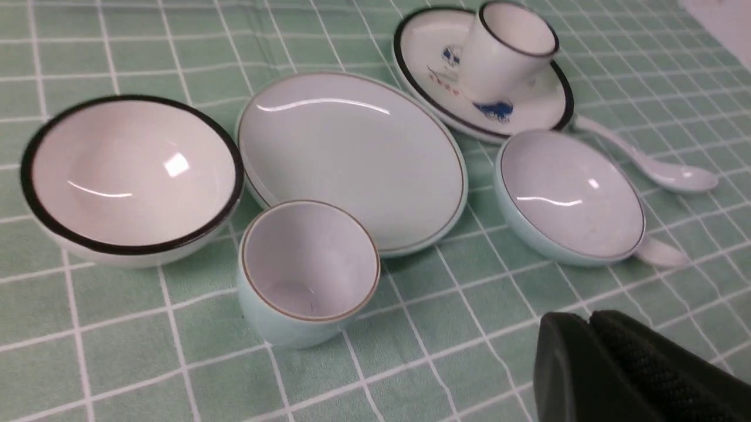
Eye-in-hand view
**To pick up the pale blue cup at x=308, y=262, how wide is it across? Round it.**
Probably around 8 centimeters.

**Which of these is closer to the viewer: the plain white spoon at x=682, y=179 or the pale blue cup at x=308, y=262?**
It's the pale blue cup.

